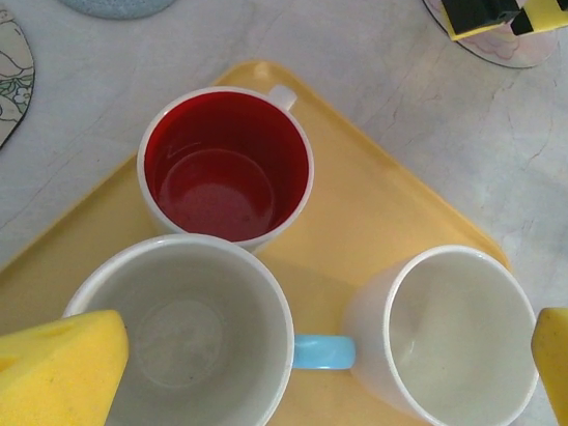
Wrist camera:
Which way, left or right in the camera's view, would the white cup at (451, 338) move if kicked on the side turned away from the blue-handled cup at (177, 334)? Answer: Left.
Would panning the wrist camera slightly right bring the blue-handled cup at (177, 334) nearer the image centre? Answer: No.
